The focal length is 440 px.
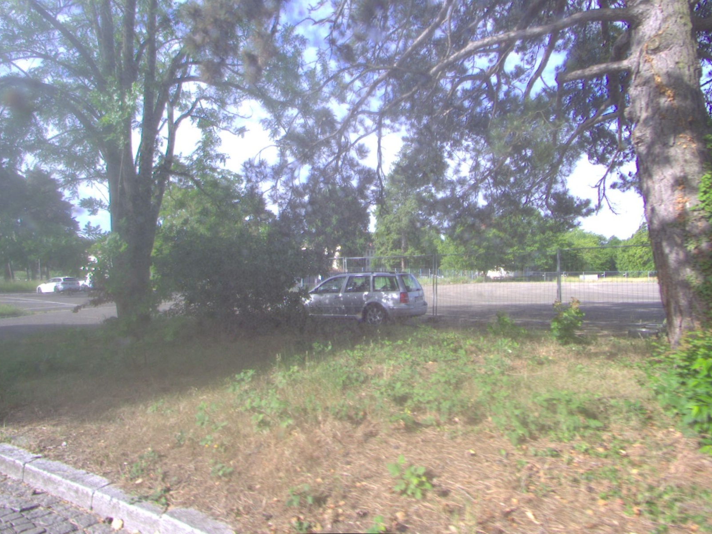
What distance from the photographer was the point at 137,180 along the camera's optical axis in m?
7.50

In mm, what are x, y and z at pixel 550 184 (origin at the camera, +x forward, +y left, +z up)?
(11401, -4998, 2053)

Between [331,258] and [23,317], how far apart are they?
13730 mm

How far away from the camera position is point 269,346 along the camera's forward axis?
800 centimetres

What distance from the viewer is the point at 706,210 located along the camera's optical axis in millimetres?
4664

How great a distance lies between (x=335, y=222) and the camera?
10.4 m

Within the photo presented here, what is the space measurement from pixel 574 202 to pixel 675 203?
264 inches

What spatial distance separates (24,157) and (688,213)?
8.46m

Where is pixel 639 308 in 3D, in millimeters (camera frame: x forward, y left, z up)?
(18197, -11614, -1645)

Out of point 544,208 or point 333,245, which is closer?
point 333,245

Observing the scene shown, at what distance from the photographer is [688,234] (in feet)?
15.5

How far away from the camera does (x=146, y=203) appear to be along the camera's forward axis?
348 inches

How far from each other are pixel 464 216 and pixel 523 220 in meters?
1.86

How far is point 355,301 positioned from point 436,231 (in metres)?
3.07

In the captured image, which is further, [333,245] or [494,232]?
[494,232]

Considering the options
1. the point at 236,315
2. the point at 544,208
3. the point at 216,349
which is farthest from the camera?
the point at 544,208

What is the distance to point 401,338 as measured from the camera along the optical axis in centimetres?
779

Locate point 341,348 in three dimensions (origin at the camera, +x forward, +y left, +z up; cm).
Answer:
(765, 26, -138)

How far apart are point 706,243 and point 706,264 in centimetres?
21

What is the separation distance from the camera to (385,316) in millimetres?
11264

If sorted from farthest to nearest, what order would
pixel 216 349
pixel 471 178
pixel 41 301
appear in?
pixel 41 301 → pixel 471 178 → pixel 216 349

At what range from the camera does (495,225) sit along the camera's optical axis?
1271 cm

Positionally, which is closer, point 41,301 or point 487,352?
point 487,352
